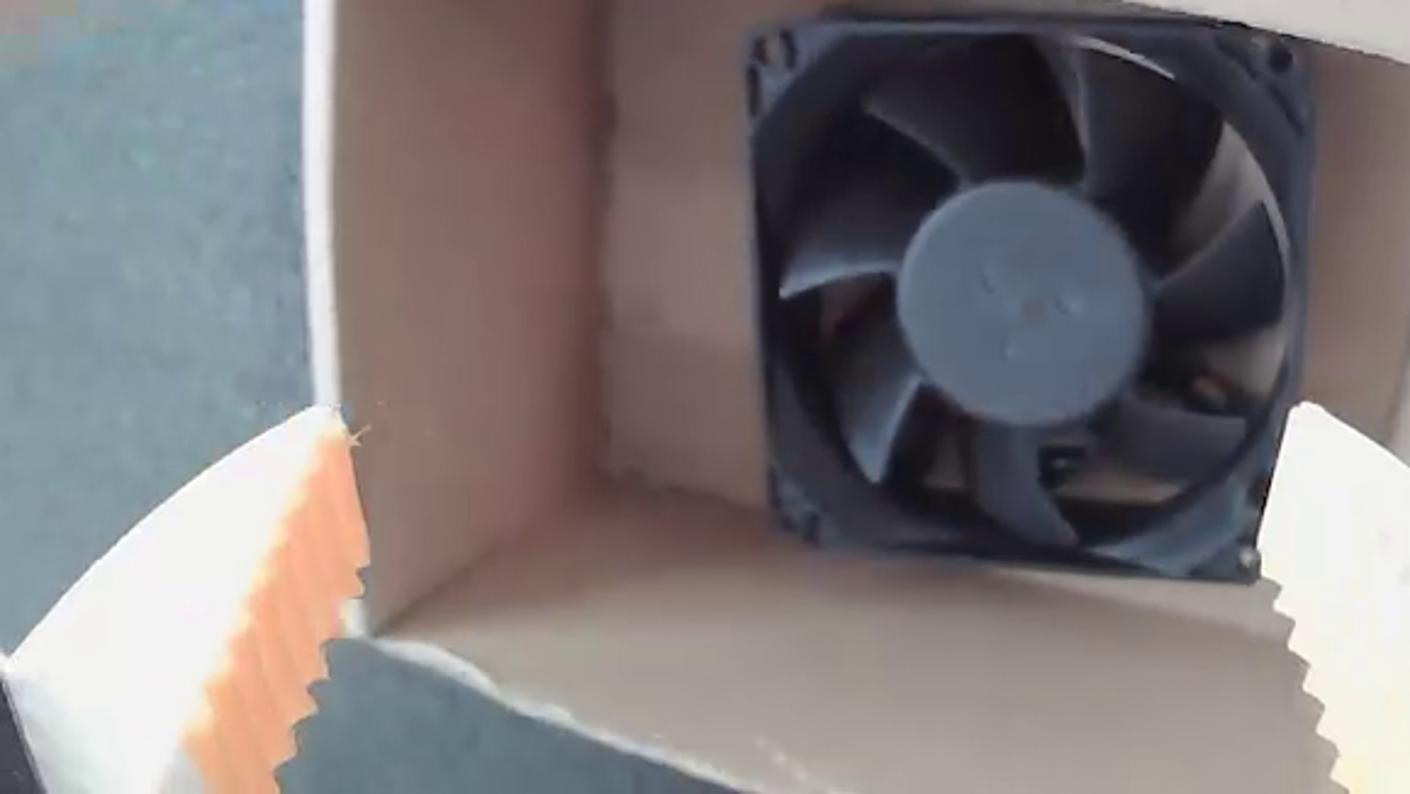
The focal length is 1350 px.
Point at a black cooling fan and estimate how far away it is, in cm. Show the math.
Pixel: (1026, 291)
Opposite edges: (760, 293), (1303, 300)
Apparent size = √((1303 - 760)² + (300 - 293)²) = 543 px
Physical size ≈ 9.4 cm
Distance = focal length · physical size / apparent size = 1350 · 9.4 / 543 = 23.4 cm
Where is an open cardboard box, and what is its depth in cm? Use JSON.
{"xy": [466, 332], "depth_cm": 23.0}
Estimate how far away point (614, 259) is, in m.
0.274
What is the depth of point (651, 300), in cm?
27.4
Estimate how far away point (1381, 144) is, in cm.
21.9
